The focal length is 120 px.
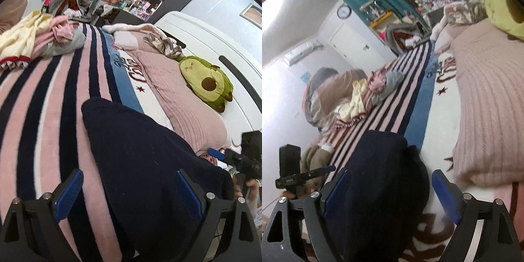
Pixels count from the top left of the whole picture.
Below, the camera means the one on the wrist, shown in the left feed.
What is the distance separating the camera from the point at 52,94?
0.230 meters

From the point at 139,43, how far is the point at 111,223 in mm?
869

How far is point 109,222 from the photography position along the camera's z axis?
0.150 metres

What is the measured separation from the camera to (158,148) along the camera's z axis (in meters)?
0.196

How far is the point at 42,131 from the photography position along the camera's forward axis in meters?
0.176

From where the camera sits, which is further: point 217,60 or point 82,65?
point 217,60

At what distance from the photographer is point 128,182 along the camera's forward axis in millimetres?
166

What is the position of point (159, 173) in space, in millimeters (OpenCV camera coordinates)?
(42, 62, 170)

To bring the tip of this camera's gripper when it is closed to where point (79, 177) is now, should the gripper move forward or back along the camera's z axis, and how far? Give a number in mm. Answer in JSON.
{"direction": "back", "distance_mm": 27}

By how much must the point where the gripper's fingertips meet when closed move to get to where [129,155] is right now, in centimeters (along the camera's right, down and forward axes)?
(0.1, -0.2, 5.8)

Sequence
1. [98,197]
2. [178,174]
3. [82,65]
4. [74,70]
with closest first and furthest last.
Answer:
1. [178,174]
2. [98,197]
3. [74,70]
4. [82,65]

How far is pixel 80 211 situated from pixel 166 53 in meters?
0.826

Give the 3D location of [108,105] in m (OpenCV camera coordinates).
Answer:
(-0.043, -0.050, 0.236)

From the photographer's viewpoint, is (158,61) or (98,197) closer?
(98,197)

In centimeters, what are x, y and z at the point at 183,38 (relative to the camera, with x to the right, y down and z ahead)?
(45.6, -80.2, 76.9)

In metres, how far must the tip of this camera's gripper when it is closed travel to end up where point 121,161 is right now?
0.056

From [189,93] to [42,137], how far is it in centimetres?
59.7

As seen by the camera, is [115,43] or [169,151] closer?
[169,151]

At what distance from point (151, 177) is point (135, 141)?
0.064m

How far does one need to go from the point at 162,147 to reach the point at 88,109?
0.151 meters

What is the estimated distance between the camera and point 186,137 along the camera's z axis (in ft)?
1.132

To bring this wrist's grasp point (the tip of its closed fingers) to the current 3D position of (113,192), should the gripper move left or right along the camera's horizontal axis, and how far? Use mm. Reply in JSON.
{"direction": "left", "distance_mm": 24}

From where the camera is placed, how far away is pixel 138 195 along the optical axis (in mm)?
153

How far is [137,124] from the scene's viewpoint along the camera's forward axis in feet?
0.726

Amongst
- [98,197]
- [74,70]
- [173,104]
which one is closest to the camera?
[98,197]

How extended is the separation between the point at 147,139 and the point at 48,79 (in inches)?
11.14

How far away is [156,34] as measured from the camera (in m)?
0.652
